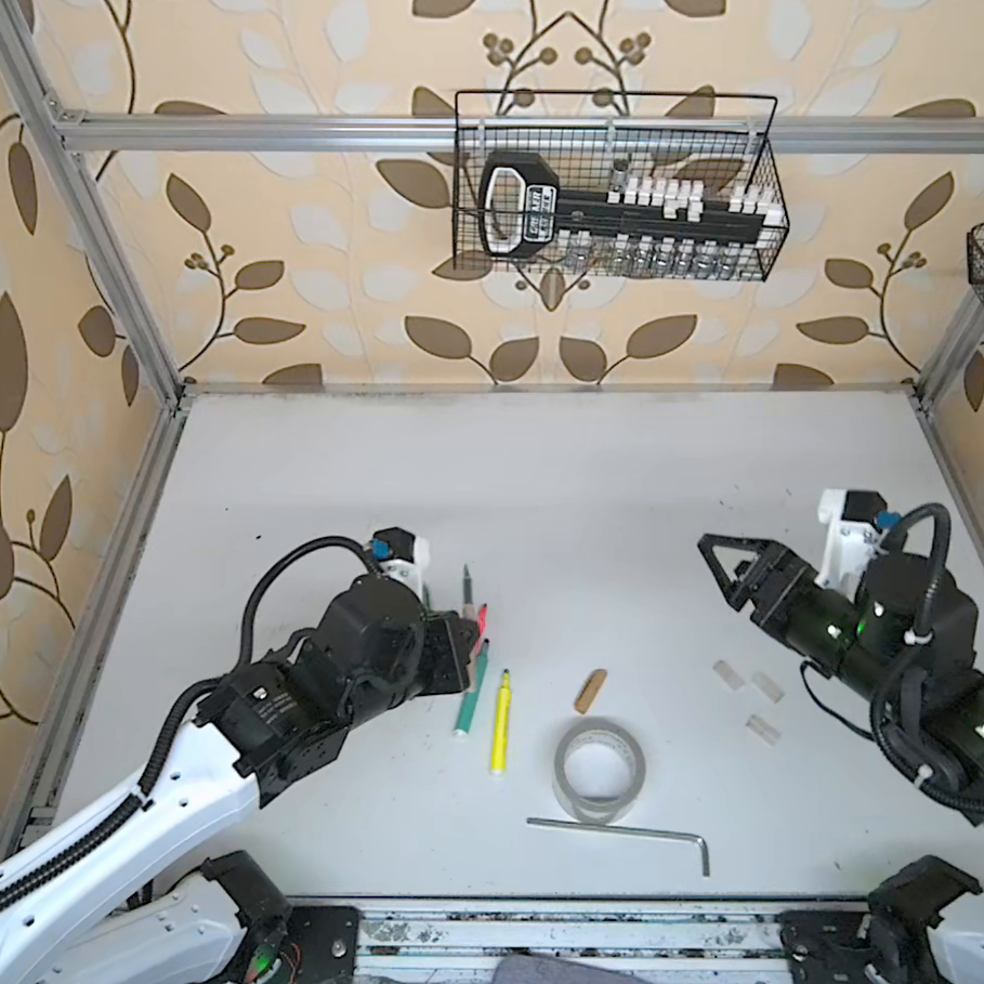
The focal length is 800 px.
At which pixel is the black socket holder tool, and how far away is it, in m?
(524, 211), 0.853 m
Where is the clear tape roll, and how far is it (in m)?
(601, 769), 0.863 m
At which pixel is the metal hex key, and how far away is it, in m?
(627, 830), 0.823 m
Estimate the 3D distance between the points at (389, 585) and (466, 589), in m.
0.199
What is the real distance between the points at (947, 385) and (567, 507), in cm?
63.2
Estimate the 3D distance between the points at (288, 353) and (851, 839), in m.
0.965
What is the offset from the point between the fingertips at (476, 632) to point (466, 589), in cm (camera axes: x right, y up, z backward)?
-1.1, 4.0, -1.5
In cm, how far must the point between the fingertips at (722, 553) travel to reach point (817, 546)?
10.1
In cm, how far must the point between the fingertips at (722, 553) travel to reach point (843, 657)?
15.8
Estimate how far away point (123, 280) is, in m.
1.096
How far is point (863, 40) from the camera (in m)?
0.869
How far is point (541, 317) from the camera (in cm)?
116.1
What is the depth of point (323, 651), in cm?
57.2
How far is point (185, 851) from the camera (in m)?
0.500
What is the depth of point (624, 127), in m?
0.917
